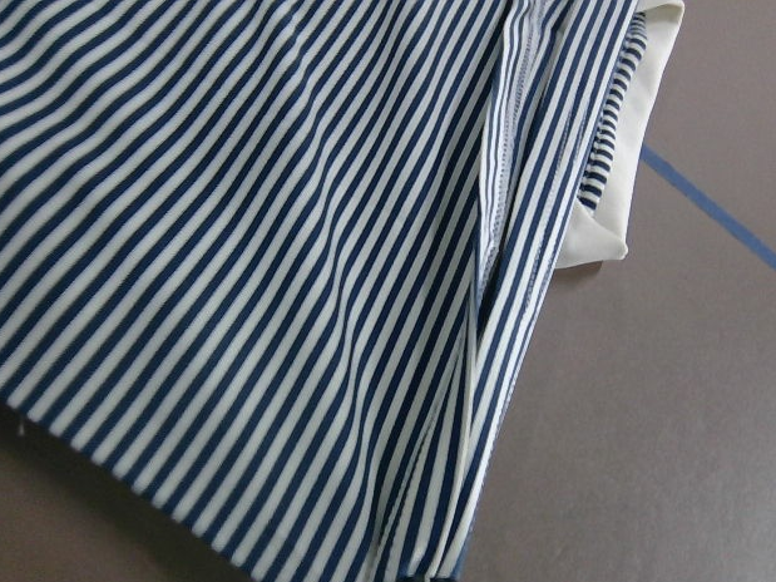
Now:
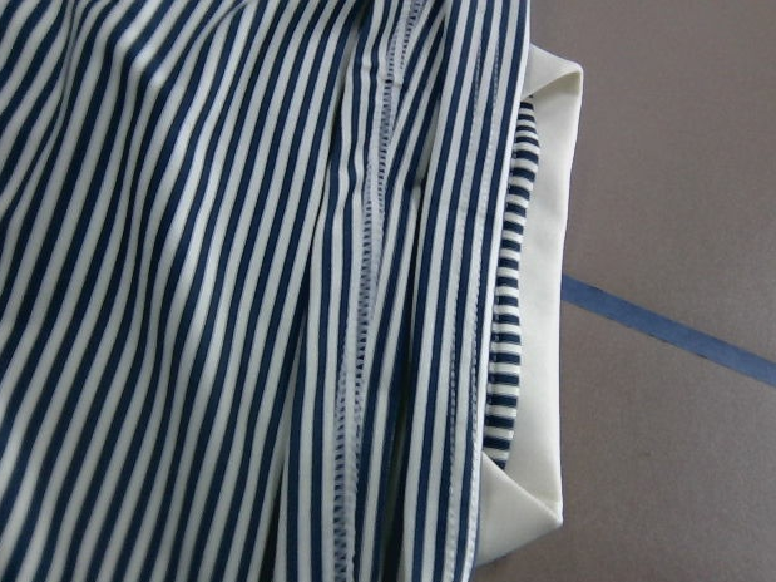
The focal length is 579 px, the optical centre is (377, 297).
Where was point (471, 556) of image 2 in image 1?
[564, 244]
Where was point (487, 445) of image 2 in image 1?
[581, 198]
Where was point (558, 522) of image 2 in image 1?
[623, 255]
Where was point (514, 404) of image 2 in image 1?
[603, 182]
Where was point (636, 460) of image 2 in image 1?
[675, 271]
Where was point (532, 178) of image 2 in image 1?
[638, 58]
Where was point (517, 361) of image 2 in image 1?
[610, 157]
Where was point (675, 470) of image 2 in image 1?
[702, 290]
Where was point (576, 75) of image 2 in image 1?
[678, 9]
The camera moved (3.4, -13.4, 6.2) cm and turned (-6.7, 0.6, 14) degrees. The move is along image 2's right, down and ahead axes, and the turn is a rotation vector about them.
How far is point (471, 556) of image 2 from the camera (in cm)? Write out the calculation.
Same point in image 1: (564, 244)
Lens distortion: small
Without the rotation = (564, 244) rotated by (6.7, -0.6, -14) degrees = (534, 131)
Shift in y = 131 - 556 = -425 px
Pixels from centre = 131 - 297 = -166 px
Depth = (focal length * move down - pixels from centre * move ahead) / shift = (579 * (-13.4) - (-166) * 6.2) / (-425) = (-7758.6 - (-1029.2)) / (-425) = -6729.4 / (-425) = 15.8 cm
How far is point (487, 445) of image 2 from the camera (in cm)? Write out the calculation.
Same point in image 1: (581, 198)
Lens distortion: small
Without the rotation = (581, 198) rotated by (6.7, -0.6, -14) degrees = (542, 80)
Shift in y = 80 - 445 = -365 px
Pixels from centre = 80 - 297 = -217 px
Depth = (focal length * move down - pixels from centre * move ahead) / shift = (579 * (-13.4) - (-217) * 6.2) / (-365) = (-7758.6 - (-1345.4)) / (-365) = -6413.2 / (-365) = 17.6 cm
